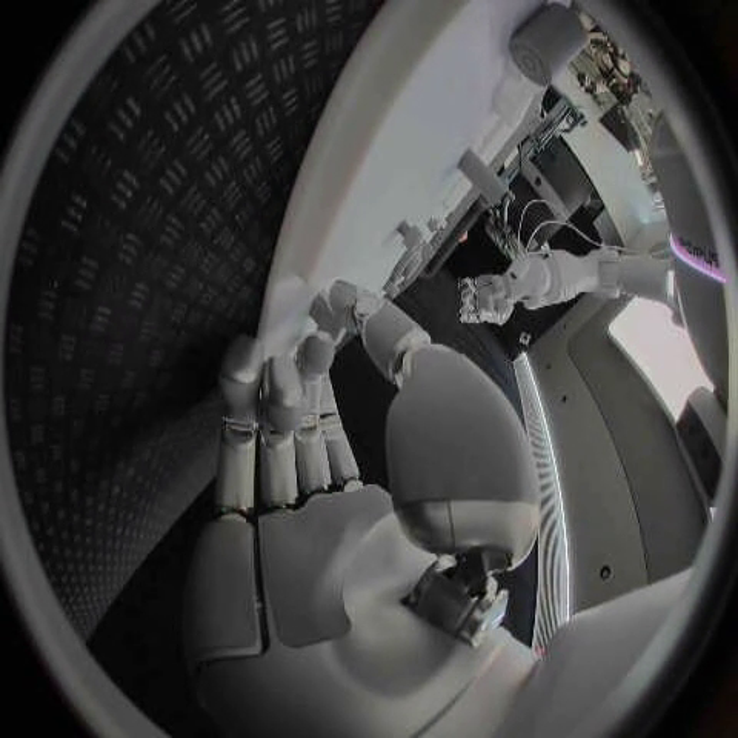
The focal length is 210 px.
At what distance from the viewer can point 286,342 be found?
0.130 metres

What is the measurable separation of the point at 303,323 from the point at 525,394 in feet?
11.076

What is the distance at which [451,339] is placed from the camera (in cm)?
168.3

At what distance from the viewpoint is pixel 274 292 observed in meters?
0.085

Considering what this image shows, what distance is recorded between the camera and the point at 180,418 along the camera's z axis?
0.081 metres

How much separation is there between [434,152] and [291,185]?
0.069 metres

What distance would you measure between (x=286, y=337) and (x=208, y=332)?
57 millimetres

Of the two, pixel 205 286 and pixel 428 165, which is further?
pixel 428 165

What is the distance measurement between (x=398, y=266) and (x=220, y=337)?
0.768 ft

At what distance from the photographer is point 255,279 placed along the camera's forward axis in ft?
0.256

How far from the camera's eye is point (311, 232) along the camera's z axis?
0.217 ft

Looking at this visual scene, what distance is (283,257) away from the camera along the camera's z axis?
0.244 ft

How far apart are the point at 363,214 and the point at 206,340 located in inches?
3.01

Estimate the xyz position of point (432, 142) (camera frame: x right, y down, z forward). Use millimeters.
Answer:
(30, -79, 67)

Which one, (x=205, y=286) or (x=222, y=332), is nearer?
(x=205, y=286)

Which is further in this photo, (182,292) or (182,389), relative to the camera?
(182,389)

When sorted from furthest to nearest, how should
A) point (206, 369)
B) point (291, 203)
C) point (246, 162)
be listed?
point (206, 369) > point (291, 203) > point (246, 162)

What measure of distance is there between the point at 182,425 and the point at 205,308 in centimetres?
6.2

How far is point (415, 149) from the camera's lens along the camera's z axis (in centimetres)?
6.3

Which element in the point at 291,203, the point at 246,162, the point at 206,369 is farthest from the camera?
the point at 206,369

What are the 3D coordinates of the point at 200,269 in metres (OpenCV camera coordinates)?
(-0.051, -0.025, 0.050)

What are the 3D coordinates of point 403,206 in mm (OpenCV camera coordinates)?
(22, -72, 100)

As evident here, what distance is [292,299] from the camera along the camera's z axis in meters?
0.101
